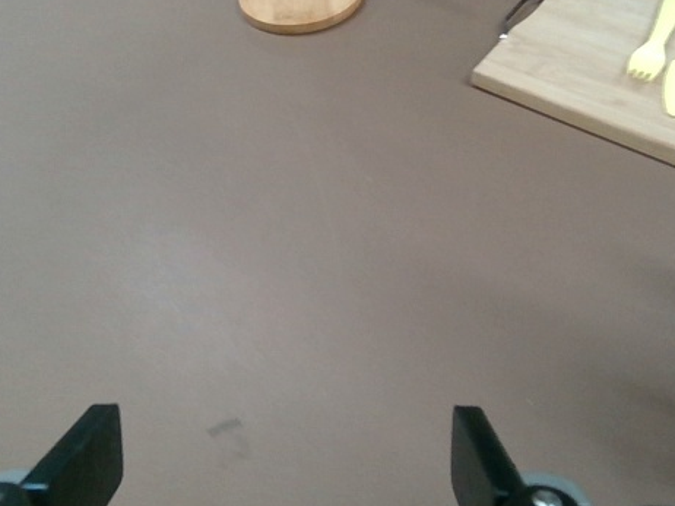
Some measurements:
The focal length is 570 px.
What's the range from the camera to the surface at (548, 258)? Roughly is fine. About 40cm.
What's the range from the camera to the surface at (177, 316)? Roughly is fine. About 40cm.
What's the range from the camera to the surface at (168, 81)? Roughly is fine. About 55cm.
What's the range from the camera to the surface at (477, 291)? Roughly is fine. About 39cm.
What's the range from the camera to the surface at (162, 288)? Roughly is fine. About 41cm.
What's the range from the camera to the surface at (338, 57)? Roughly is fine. About 55cm.
